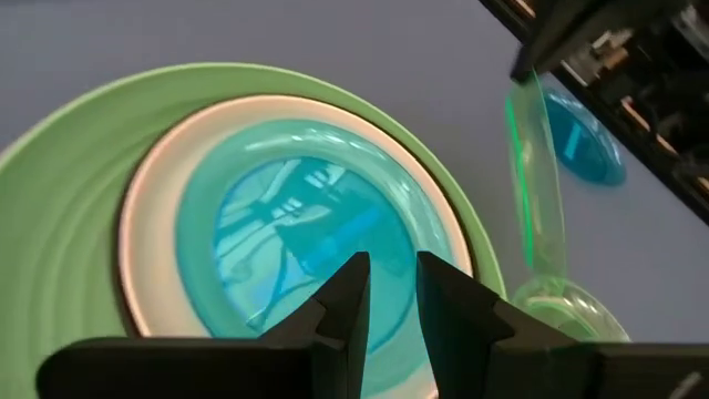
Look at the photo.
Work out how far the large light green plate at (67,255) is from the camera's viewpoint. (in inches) The depth is 6.0 in.
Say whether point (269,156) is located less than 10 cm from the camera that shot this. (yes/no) no
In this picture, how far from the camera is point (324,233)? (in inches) That's 8.5 in.
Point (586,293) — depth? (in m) Close to 0.320 m.
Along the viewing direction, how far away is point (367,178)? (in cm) Point (367,178) sits about 24.4 cm away.
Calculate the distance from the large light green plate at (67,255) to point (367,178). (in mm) Looks like 165 mm.
